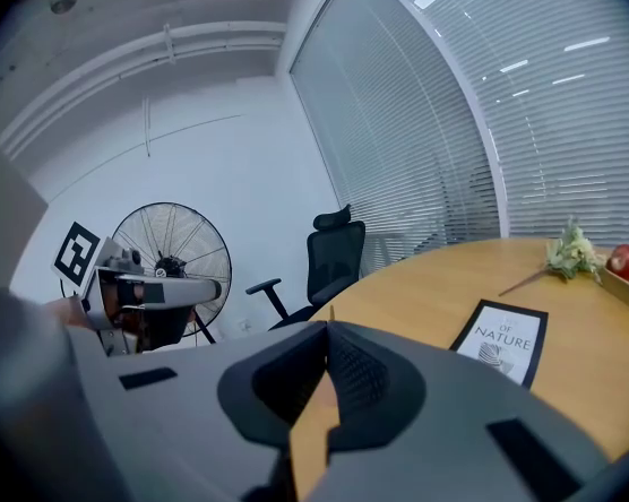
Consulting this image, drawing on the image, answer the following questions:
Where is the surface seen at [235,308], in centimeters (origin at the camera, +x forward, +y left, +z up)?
(132.3, 64.7, -47.4)

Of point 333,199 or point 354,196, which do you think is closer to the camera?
point 354,196

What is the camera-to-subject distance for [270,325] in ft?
4.724

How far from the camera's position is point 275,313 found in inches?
56.78

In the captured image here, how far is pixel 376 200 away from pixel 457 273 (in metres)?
0.705

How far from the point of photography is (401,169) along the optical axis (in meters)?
0.751

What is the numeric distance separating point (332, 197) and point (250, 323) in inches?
49.96

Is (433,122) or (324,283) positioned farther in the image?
(324,283)

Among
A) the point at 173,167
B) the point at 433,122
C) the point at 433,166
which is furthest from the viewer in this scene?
the point at 173,167

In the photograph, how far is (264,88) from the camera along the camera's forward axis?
1.236m

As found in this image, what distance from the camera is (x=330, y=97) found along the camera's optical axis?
888mm

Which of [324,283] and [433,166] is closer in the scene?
[433,166]

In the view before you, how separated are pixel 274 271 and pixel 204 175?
971mm

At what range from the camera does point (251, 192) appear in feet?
4.253

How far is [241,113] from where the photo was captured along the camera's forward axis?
1.202 metres

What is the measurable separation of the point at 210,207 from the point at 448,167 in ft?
5.001

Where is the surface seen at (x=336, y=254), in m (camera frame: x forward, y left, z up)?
(1.137, -0.148, -0.028)

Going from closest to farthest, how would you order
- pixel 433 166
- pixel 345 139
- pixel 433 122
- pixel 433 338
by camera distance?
1. pixel 433 338
2. pixel 433 122
3. pixel 433 166
4. pixel 345 139

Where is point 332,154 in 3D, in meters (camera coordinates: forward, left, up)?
(1.153, -0.126, 0.723)

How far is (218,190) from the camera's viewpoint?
47.74 inches

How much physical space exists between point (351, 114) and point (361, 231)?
0.735 m

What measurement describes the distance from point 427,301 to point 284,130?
165.1 centimetres

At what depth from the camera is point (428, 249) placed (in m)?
0.814
